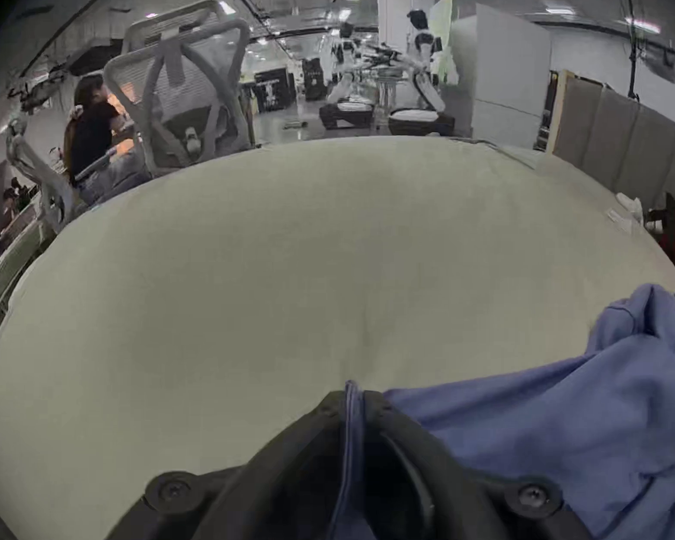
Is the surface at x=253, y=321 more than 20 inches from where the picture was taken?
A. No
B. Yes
A. No
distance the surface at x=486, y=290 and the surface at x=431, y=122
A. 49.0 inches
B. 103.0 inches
B. 103.0 inches
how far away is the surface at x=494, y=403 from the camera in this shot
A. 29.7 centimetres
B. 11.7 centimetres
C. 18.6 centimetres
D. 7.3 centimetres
B. 11.7 centimetres
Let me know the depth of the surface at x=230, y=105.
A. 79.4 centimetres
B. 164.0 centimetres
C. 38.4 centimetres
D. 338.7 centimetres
A. 79.4 centimetres
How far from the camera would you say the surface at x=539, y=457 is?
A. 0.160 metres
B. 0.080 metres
B. 0.080 metres
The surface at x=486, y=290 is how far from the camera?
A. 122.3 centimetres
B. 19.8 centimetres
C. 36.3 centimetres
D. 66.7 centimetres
B. 19.8 centimetres
